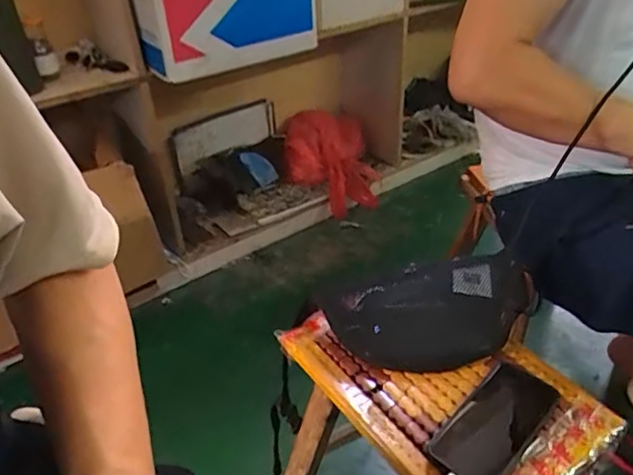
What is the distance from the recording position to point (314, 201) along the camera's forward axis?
65.96 inches

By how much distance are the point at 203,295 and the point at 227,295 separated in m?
0.067

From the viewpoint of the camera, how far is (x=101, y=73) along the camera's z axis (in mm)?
1164

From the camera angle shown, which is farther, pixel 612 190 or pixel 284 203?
pixel 284 203

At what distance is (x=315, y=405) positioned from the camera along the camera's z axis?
80.4 cm

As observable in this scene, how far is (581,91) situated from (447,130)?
1306 mm

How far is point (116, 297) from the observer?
1.318 ft

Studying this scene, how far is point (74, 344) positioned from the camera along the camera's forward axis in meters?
0.354

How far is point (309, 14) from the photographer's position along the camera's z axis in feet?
3.913

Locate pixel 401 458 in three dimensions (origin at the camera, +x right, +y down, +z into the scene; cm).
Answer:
(9.3, 24.2, 59.6)

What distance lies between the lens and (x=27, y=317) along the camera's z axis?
1.223 ft

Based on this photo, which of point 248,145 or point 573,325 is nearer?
point 573,325

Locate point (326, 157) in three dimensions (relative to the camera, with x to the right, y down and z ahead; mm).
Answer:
(33, -255, 1735)

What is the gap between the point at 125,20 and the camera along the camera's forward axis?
112.9 centimetres

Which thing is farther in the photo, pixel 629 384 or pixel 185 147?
pixel 185 147

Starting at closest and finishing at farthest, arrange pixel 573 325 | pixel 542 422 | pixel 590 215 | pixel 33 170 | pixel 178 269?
pixel 33 170
pixel 542 422
pixel 590 215
pixel 573 325
pixel 178 269

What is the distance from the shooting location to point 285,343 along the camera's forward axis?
74.1 cm

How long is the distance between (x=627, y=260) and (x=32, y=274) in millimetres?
714

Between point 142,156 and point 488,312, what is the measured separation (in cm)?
99.5

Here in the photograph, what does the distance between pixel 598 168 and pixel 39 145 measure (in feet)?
2.487

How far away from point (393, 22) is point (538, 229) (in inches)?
37.22

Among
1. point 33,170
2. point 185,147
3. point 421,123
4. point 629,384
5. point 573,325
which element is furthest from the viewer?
point 421,123

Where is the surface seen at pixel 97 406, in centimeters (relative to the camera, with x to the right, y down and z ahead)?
(-14.0, 10.8, 34.6)
